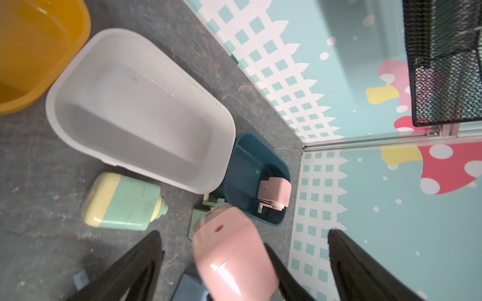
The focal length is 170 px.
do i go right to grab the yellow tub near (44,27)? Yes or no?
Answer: no
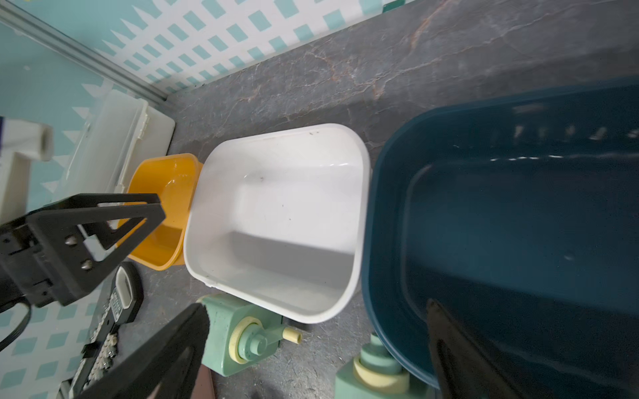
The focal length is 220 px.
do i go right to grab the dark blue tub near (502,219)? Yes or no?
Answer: yes
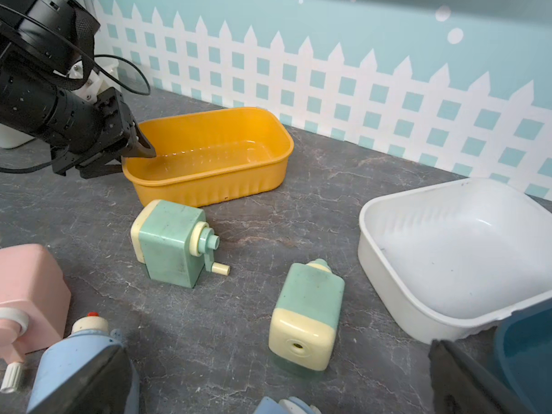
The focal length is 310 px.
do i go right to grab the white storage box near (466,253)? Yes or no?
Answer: yes
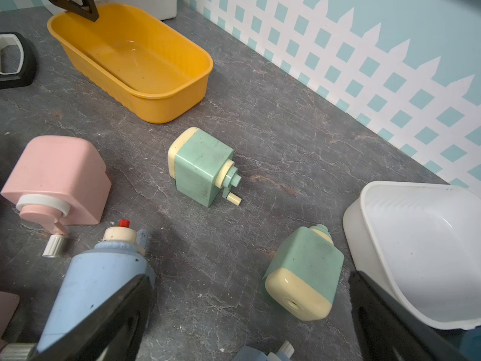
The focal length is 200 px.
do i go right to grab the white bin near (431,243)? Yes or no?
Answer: yes
